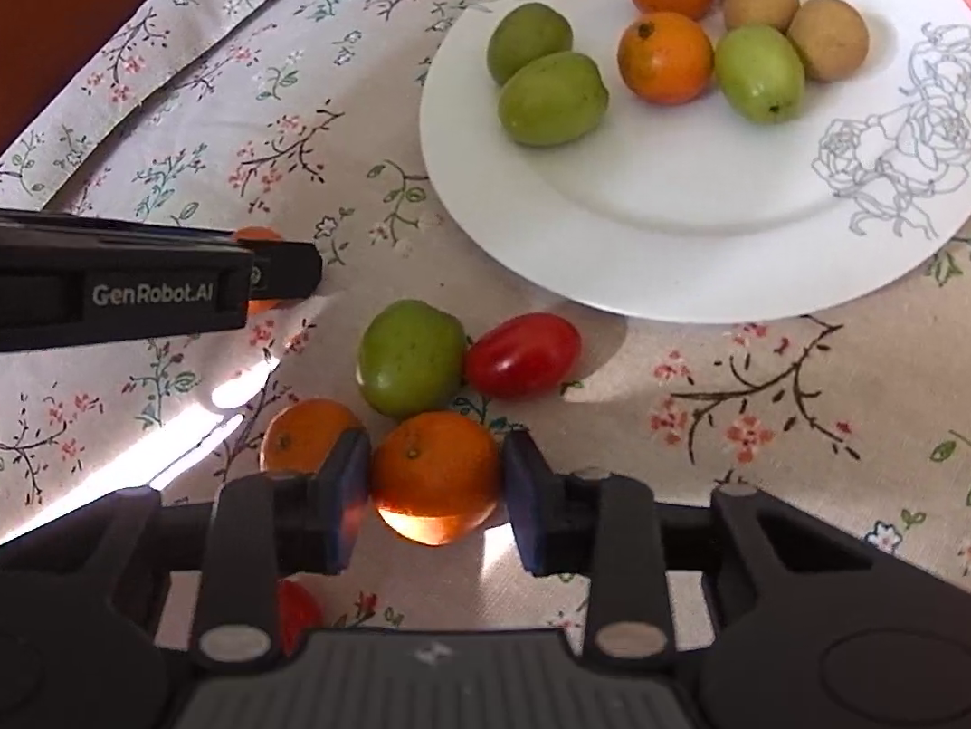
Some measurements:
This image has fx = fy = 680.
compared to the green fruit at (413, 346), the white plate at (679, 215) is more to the right in this shot.
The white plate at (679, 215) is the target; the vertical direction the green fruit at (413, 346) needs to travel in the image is up.
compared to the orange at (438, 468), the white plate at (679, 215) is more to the right in this shot.
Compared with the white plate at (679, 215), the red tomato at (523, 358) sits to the left in the photo.
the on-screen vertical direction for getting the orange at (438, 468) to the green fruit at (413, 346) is up
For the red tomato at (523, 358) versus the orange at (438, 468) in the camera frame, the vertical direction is up.
